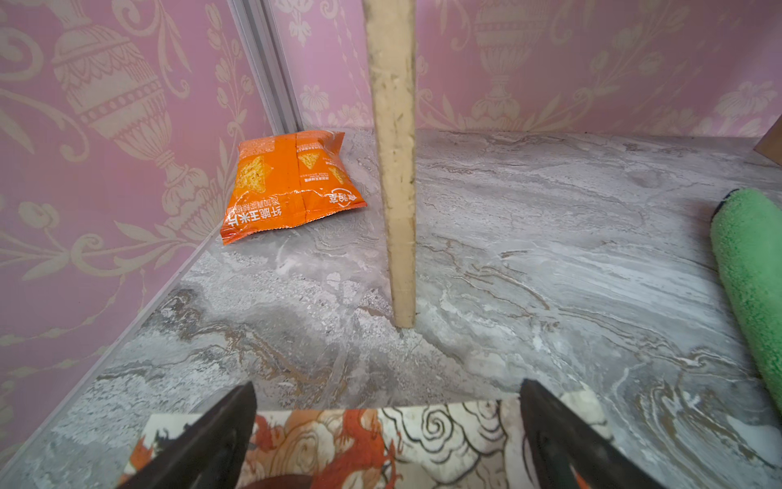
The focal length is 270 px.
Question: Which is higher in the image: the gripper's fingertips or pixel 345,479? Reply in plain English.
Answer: The gripper's fingertips are higher in the image.

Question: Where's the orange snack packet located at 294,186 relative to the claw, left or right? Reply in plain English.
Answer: Relative to the gripper, the orange snack packet located at 294,186 is on the left.

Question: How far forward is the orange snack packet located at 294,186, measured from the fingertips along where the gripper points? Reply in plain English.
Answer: Moving straight along its axis, the tool tip reaches the level of the orange snack packet located at 294,186 after 0.18 meters.

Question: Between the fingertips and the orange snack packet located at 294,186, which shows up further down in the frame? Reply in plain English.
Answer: The fingertips are further down in the frame.

